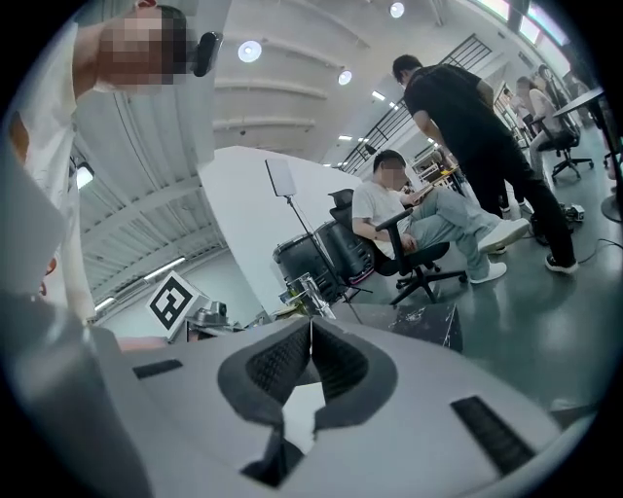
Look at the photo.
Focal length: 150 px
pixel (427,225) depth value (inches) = 30.2
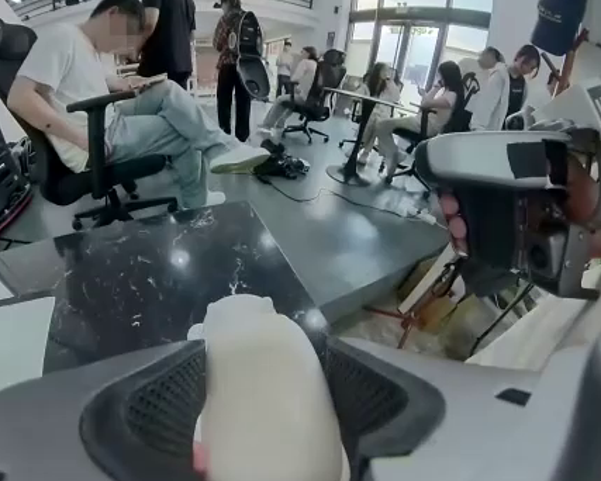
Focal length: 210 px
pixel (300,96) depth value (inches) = 93.4
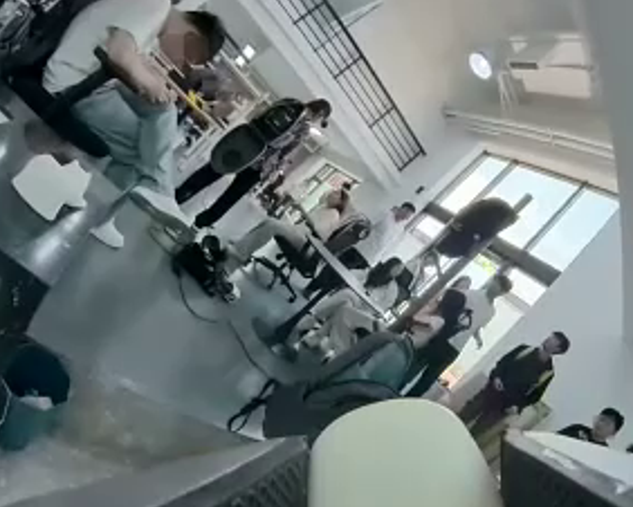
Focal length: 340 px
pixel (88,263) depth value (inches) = 57.9
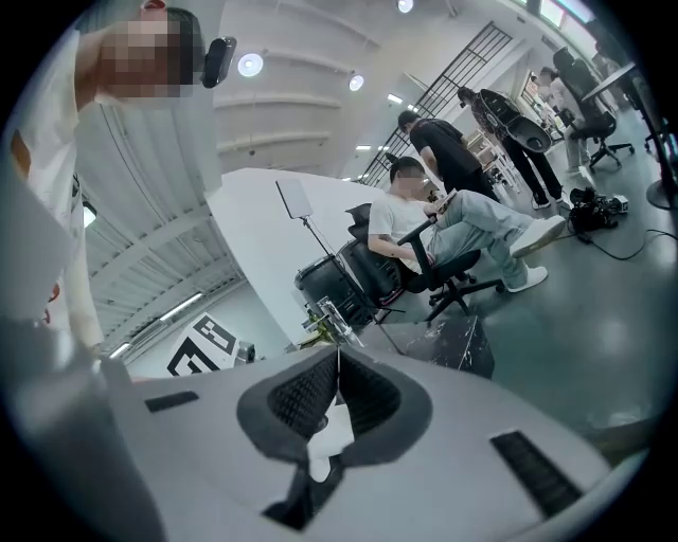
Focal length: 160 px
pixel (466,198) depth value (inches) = 28.1
